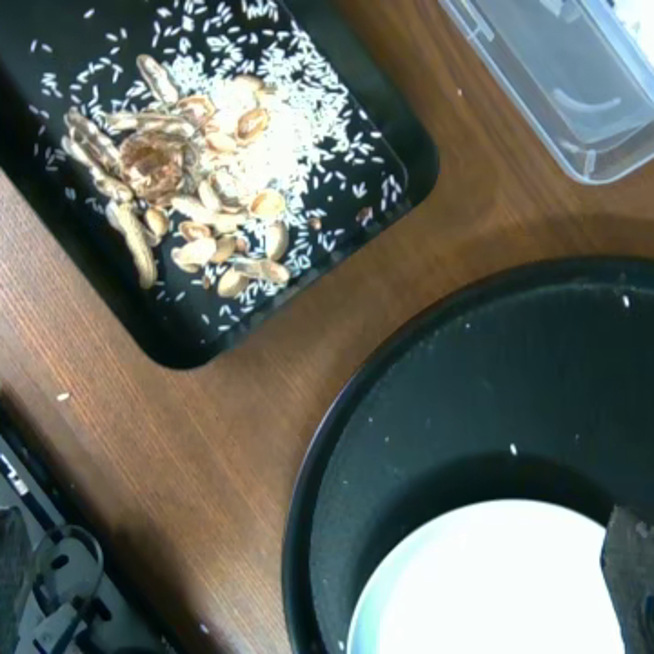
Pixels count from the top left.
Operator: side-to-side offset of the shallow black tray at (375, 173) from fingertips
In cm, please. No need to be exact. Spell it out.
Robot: Right by three centimetres.
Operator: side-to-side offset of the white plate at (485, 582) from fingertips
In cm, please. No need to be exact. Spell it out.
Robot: Right by ten centimetres.
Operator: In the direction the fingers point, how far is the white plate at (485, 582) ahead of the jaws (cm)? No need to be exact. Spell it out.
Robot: Eighteen centimetres.
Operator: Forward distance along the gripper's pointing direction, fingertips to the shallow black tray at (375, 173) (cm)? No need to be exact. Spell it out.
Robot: Twenty-eight centimetres.
